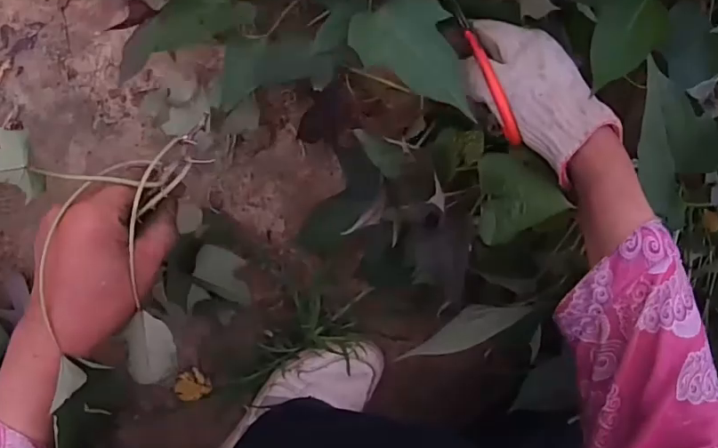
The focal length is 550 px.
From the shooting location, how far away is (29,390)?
10.42 inches

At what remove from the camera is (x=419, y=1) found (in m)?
0.334

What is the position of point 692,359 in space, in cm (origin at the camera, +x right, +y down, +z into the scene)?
(19.7, 7.8, 26.6)

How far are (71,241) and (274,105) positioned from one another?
262 mm

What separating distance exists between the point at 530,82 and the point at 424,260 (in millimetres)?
141

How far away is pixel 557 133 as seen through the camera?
327 millimetres

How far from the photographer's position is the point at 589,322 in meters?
0.312

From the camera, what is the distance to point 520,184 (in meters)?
0.341

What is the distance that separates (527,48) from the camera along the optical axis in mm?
348

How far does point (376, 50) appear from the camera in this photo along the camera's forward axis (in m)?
0.337

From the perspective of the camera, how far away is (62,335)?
0.269m

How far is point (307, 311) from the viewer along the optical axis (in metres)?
0.536

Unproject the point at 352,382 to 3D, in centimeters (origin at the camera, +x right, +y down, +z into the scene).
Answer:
(-0.2, 15.9, 53.6)

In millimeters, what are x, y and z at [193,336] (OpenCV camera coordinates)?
(-160, 112, 514)

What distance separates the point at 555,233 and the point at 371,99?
196mm
